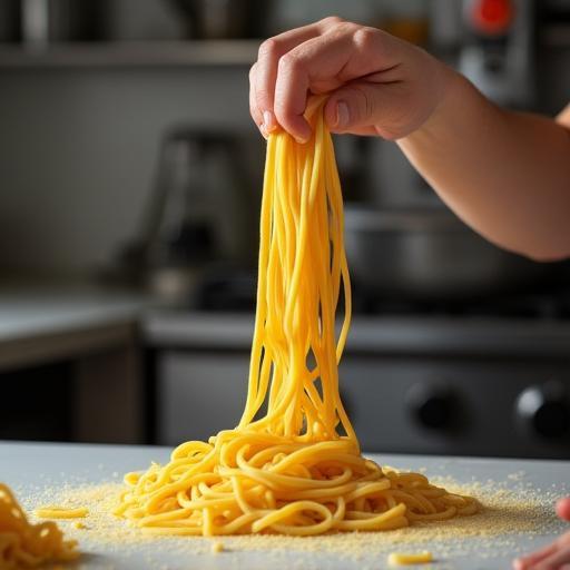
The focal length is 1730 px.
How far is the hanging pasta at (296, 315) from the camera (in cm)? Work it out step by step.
Edges: (317, 96), (317, 534)
Actual size ≈ 25.4 cm
Apparent size = 534 − 96 = 438 px
Depth = focal length × actual size / apparent size = 1730 × 25.4 / 438 = 100.3 cm
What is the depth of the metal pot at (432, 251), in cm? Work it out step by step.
Edges: (347, 260), (543, 265)
Actual size ≈ 20.0 cm
Apparent size = √((543 − 347)² + (265 − 260)²) = 196 px
Depth = focal length × actual size / apparent size = 1730 × 20.0 / 196 = 176.5 cm
